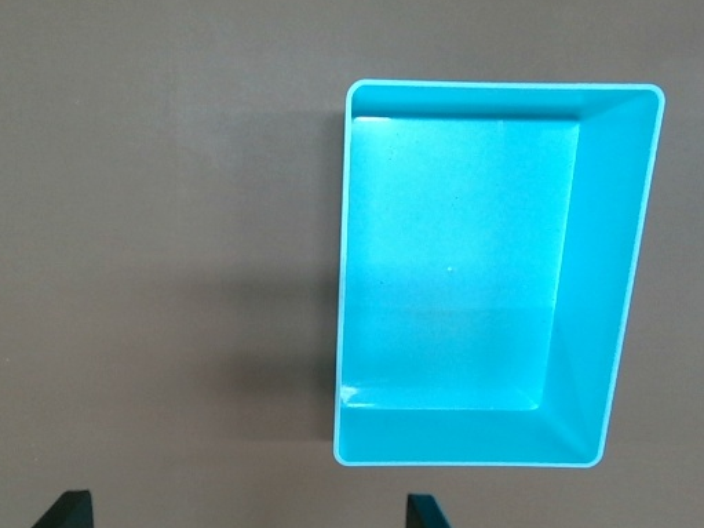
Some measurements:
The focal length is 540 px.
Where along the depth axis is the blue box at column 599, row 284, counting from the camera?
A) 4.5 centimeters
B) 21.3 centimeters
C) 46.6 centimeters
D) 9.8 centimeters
C) 46.6 centimeters
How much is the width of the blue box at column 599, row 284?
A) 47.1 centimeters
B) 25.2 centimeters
B) 25.2 centimeters
